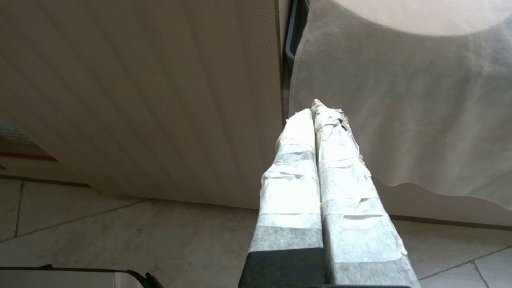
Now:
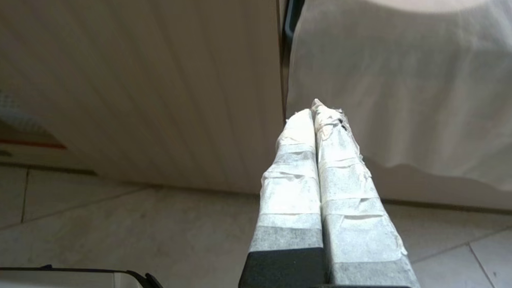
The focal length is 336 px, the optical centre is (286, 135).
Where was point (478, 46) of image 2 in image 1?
[489, 71]
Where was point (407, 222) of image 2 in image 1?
[410, 238]
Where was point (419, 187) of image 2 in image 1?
[423, 204]
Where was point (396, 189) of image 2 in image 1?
[399, 207]
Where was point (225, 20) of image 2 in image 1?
[222, 43]
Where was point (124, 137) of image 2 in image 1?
[119, 154]
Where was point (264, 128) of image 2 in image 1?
[264, 148]
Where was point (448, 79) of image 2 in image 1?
[457, 103]
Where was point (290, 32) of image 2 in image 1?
[291, 55]
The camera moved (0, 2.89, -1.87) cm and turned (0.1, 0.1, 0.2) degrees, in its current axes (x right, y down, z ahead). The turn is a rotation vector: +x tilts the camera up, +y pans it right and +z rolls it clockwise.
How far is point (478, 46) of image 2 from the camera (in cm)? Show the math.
Same point in image 1: (489, 71)
Lens distortion: small
Corrected for the turn = (489, 71) rotated by (-0.1, -0.1, -0.2) degrees = (488, 71)
Parallax in y = 71 - 46 = 25 px
Pixels from centre = 71 - 135 = -64 px
Depth = (focal length * move down - pixels from centre * move ahead) / parallax = (336 * 2.89 - (-64) * (-1.87)) / 25 = (971.04 - 119.68) / 25 = 851.36 / 25 = 34.1 cm
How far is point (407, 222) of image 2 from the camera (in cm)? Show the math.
Same point in image 1: (410, 238)
Lens distortion: small
Corrected for the turn = (410, 238) rotated by (-0.1, -0.1, -0.2) degrees = (410, 238)
Parallax in y = 238 - 222 = 16 px
Pixels from centre = 238 - 135 = 103 px
Depth = (focal length * move down - pixels from centre * move ahead) / parallax = (336 * 2.89 - 103 * (-1.87)) / 16 = (971.04 - (-192.61)) / 16 = 1163.65 / 16 = 72.7 cm
